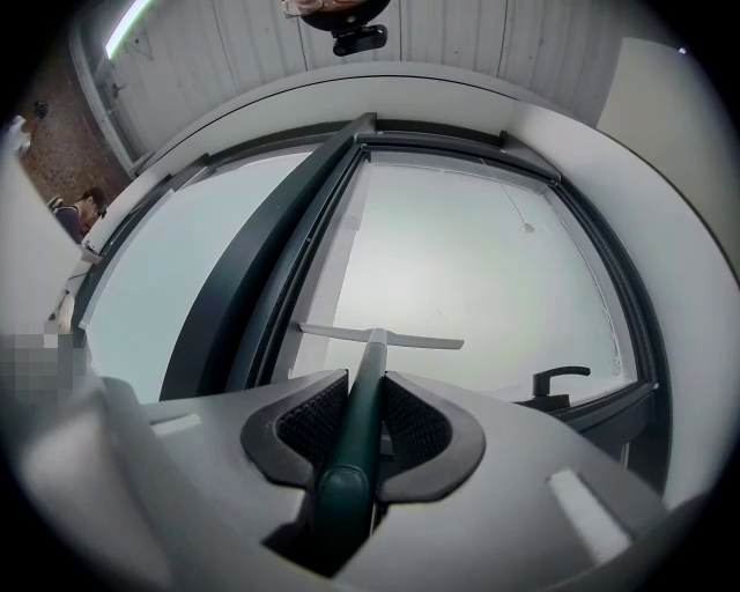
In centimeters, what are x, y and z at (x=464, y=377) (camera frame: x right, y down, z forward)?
(13.3, 12.3, 21.9)

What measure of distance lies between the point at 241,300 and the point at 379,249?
0.838 ft

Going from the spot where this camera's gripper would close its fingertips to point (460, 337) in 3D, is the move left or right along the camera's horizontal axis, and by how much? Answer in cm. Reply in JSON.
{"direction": "right", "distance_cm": 14.5}

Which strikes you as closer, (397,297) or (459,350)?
(459,350)

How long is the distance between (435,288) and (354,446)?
27.1 centimetres

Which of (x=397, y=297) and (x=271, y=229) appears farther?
(x=397, y=297)

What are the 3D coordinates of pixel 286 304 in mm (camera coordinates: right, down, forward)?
(-112, 17, 219)

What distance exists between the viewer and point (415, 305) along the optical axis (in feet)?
0.917

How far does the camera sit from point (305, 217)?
0.919ft

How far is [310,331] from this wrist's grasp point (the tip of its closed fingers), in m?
0.161

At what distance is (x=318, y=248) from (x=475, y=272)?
0.295m

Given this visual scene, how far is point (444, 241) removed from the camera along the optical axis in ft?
1.158

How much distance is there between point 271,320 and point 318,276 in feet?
0.416

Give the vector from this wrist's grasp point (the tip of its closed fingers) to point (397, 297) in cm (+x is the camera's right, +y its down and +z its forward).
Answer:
(5.0, -4.3, 18.2)

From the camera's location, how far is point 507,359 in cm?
22.5

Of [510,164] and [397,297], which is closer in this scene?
[397,297]

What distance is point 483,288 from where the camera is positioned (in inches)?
11.44

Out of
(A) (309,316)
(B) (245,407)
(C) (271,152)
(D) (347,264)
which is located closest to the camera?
(B) (245,407)

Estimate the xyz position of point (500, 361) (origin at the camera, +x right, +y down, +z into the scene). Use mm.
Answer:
(200, 108, 225)

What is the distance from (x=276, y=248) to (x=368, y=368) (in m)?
0.216

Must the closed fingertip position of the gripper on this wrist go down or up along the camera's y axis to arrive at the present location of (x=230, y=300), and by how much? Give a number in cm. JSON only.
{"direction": "up", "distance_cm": 4.3}

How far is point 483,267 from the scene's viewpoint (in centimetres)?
31.4

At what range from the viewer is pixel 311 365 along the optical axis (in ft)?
0.773

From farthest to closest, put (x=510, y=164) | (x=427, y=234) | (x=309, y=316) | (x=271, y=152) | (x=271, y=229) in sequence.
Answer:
(x=271, y=152) → (x=510, y=164) → (x=427, y=234) → (x=309, y=316) → (x=271, y=229)

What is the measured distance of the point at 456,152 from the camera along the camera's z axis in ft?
1.492

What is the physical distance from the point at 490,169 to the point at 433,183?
0.817 feet

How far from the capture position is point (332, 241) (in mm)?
345
